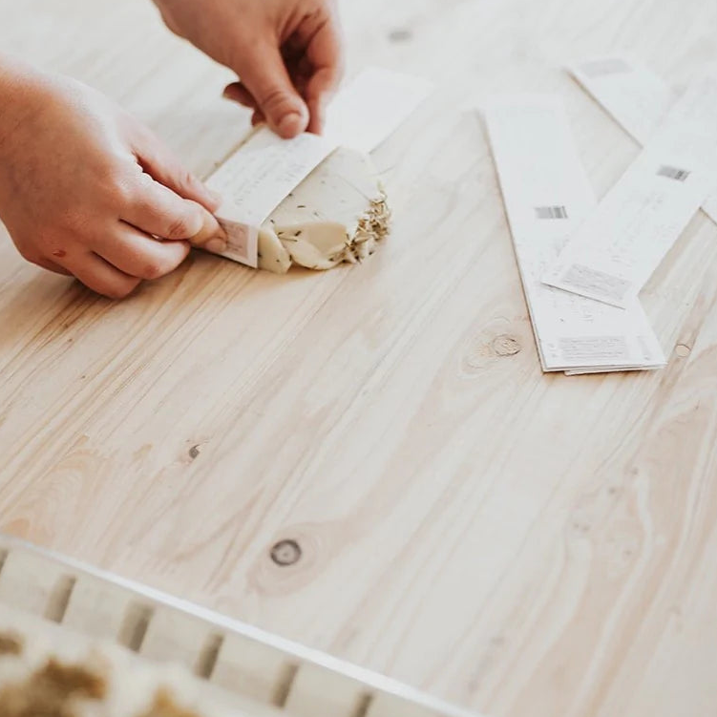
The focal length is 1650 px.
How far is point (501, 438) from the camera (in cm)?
84.5
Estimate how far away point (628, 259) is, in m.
0.935
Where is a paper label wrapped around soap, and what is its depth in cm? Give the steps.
Location: (305, 153)
Edge pixels: (205, 247), (415, 76)
Apparent size = √((415 - 205)² + (247 - 76)²) = 271 px
True size ≈ 16.1 cm
Distance from the camera = focal length × true size / apparent size = 1650 × 16.1 / 271 = 98.0 cm
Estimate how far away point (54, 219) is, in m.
0.906
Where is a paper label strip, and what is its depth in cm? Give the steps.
Location: (544, 232)
Edge pixels: (511, 96), (602, 370)
Apparent size = √((602 - 511)² + (370 - 96)²) = 289 px
True size ≈ 16.8 cm
Distance from the camera = focal length × true size / apparent size = 1650 × 16.8 / 289 = 95.9 cm
